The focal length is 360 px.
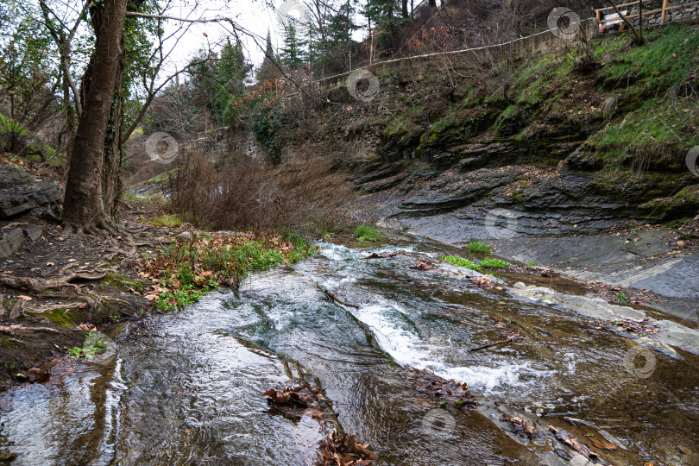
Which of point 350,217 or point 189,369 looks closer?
point 189,369

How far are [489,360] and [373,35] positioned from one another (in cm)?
2087

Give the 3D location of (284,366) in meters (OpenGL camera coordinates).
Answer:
(-0.60, -1.24, -3.31)

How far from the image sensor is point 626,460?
2443 mm

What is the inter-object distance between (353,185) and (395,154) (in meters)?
2.72

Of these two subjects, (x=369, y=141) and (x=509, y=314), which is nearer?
(x=509, y=314)

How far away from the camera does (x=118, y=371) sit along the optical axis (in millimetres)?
2930

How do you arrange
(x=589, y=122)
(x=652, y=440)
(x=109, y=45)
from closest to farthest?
1. (x=652, y=440)
2. (x=109, y=45)
3. (x=589, y=122)

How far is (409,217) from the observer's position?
14.4 meters

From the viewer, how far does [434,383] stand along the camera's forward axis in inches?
129

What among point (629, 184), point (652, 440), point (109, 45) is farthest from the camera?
point (629, 184)

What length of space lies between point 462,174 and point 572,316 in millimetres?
10328

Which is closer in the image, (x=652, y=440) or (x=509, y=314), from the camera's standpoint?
(x=652, y=440)

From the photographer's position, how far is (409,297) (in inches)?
233

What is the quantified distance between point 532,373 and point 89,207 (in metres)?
6.83

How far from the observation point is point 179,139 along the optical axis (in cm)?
2088

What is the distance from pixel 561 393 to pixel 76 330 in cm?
463

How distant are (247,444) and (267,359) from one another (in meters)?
1.21

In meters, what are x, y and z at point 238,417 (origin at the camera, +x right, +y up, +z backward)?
(-0.77, -1.28, -2.48)

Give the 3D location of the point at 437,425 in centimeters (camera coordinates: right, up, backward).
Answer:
(65, -142, -263)

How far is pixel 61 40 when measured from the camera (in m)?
7.22

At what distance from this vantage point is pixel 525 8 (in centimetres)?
2103

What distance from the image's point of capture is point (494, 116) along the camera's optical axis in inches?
600
